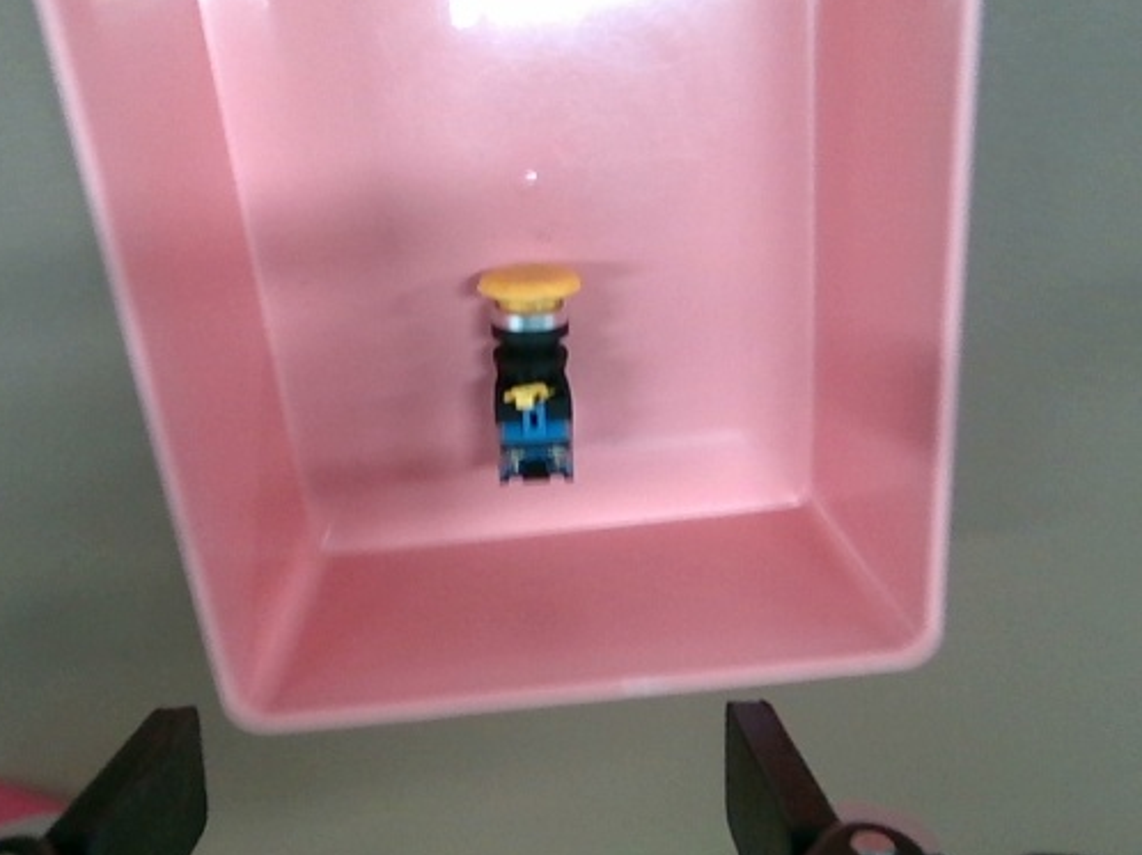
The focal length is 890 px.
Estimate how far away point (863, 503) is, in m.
0.332
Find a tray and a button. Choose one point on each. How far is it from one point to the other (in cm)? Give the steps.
Tray: at (209, 367), depth ≈ 30.5 cm
Button: at (523, 377), depth ≈ 33.4 cm
Difference across the image ≈ 10.8 cm
Depth difference = 33.4 - 30.5 = 2.9 cm
Total distance = √(difference across the image² + depth difference²) = √(10.8² + 2.9²) = 11.2 cm
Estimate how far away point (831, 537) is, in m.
0.361
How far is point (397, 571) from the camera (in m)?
0.375
